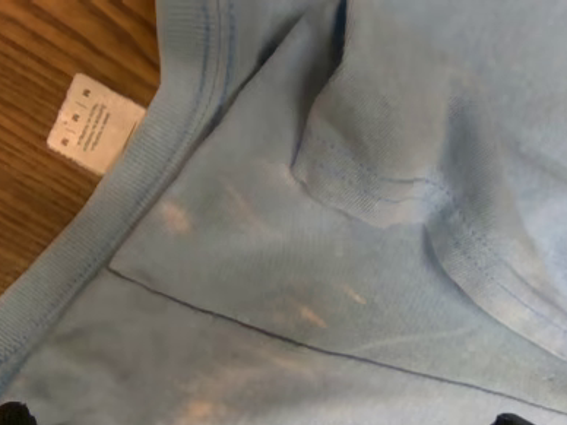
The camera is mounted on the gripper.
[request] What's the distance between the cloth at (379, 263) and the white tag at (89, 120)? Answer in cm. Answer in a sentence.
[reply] The 3D distance between the cloth and the white tag comes to 10.9cm.
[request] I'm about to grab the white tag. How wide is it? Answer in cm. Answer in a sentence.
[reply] The real-world width of the white tag is close to 2.3cm.
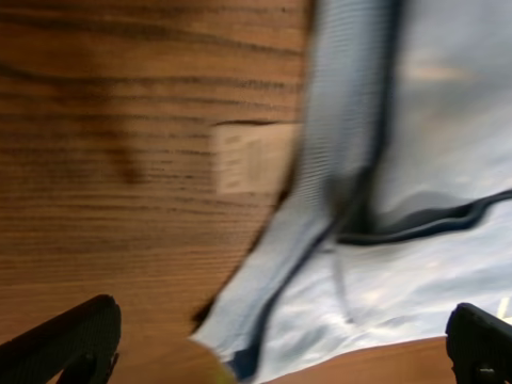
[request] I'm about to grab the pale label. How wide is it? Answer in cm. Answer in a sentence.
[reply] The real-world width of the pale label is close to 2.5cm.
